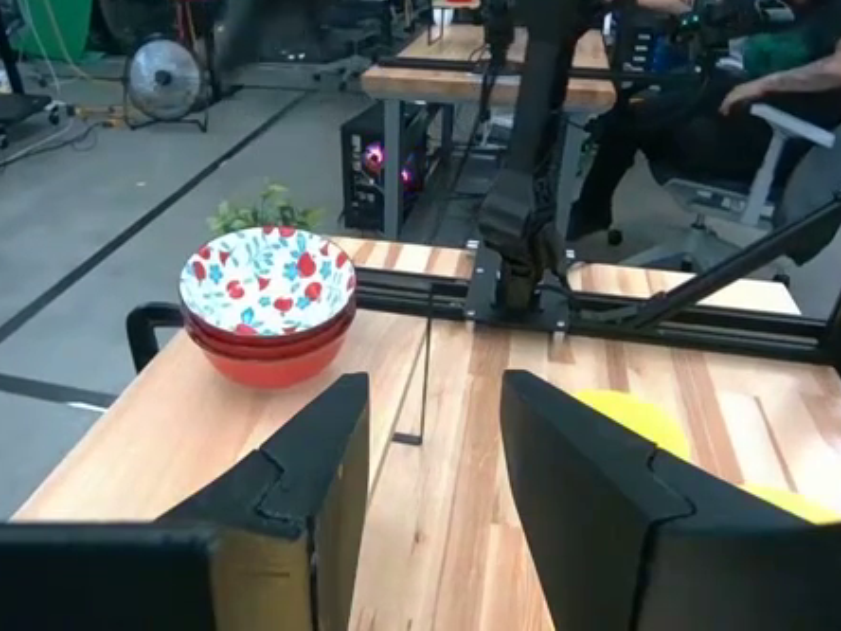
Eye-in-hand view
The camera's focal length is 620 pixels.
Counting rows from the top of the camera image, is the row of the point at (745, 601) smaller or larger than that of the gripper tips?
Larger.

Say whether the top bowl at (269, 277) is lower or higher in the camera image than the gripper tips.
Higher.

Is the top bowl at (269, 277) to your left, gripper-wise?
Yes.

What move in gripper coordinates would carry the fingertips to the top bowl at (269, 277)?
Left 9.9 cm / down 9.1 cm / forward 34.7 cm.

